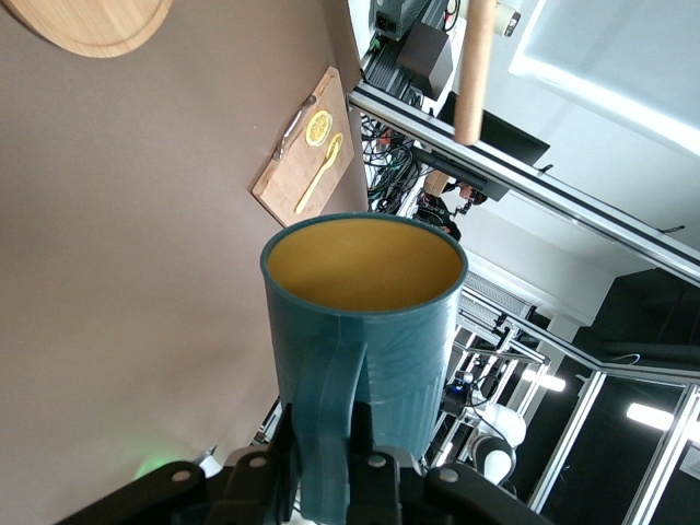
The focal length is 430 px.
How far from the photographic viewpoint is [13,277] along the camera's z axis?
0.342 metres

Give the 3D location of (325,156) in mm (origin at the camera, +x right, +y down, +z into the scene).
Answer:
(-53, -207, 797)

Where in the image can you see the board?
(306, 164)

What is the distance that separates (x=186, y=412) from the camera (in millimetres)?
889

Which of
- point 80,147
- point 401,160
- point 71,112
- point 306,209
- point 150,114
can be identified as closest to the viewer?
point 71,112

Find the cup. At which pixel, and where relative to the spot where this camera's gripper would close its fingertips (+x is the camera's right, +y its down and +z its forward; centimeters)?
(366, 317), offset (1.5, -4.6, -2.9)

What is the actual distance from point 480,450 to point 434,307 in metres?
1.066

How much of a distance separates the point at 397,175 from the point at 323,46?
875 mm

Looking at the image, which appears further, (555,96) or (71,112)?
(555,96)

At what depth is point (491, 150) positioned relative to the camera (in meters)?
0.731

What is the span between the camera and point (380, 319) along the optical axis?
136 millimetres

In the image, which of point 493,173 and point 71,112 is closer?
point 71,112

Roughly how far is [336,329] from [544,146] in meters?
1.176

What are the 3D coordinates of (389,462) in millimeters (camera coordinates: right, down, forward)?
(10, 54, 117)

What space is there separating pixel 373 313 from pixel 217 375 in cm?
90.0

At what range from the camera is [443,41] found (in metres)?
0.737

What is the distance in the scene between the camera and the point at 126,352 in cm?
55.5

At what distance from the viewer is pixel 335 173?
2.982 ft

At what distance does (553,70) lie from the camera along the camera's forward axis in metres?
2.845
